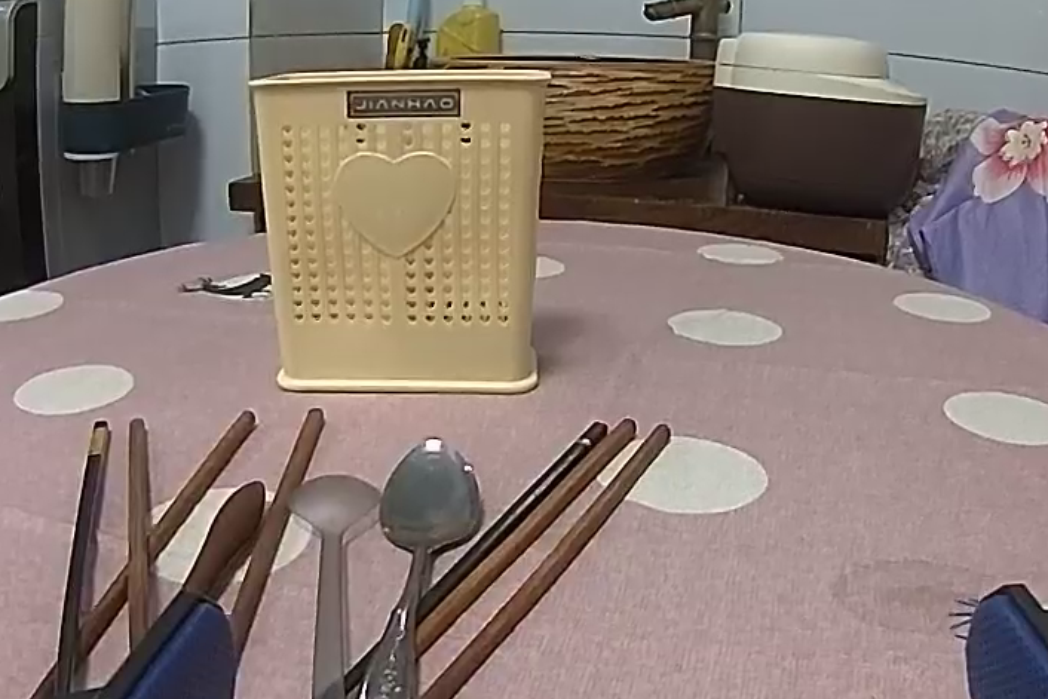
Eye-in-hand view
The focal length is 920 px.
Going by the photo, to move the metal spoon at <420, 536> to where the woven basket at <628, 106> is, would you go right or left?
right
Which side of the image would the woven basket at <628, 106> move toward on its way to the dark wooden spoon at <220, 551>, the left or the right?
left
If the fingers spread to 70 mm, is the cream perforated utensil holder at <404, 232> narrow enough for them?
No
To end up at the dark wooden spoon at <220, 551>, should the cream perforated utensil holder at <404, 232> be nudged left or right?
left
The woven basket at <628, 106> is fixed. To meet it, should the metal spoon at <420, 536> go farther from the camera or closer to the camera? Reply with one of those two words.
farther
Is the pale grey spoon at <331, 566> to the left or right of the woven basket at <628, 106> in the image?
left
